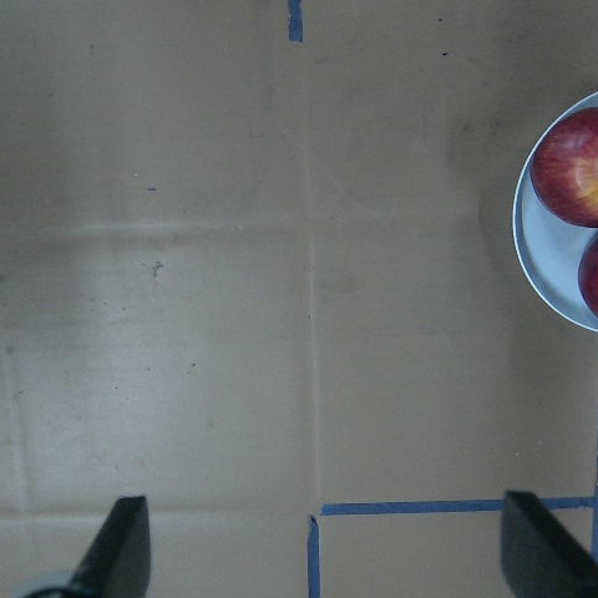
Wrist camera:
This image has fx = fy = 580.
How long is a straight line from the fingertips to the plate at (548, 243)? -> 34.3 centimetres
